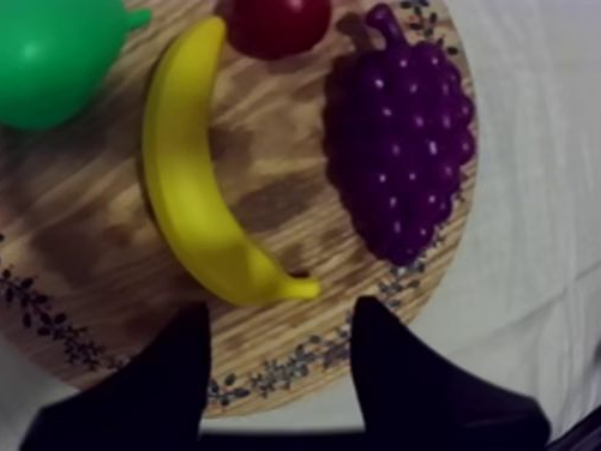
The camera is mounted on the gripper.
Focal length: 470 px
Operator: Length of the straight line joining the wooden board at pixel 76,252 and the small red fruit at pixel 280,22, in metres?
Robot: Roughly 0.156 m in a straight line.
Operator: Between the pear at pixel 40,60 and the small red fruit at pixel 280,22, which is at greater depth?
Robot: The small red fruit is further away.
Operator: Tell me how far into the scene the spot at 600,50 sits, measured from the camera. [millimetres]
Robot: Looks like 338 mm.
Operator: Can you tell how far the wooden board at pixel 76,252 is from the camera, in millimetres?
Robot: Looks like 224 mm.
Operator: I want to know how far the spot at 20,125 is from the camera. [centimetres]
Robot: Depth: 17.6 cm.
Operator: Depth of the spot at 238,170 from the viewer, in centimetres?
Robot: Roughly 24.8 cm from the viewpoint.
